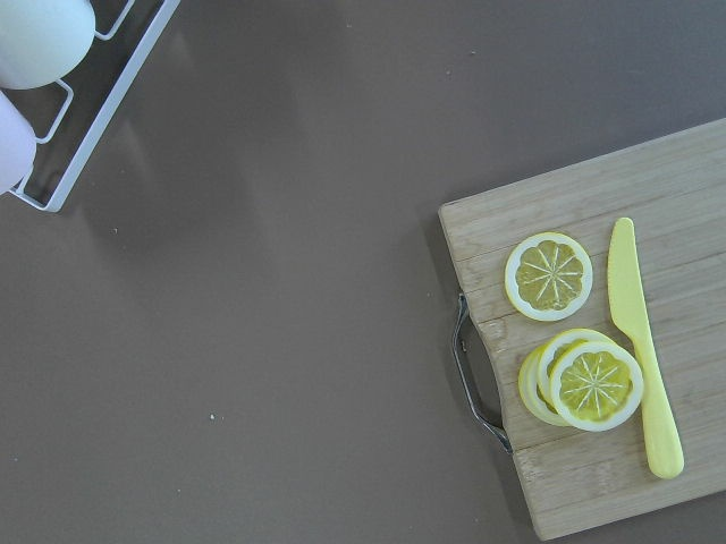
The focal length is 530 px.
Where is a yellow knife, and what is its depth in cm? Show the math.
Position in the image: (629, 311)
Edges: (613, 230), (667, 477)
Size in the image = √((667 − 613)² + (477 − 230)²) = 253 px
Actual size ≈ 16.4 cm
Distance from the camera = focal length × actual size ÷ size in the image = 530 × 16.4 ÷ 253 = 34.4 cm
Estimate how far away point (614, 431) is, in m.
0.35
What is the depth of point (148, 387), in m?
0.38
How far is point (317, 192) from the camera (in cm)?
37.7
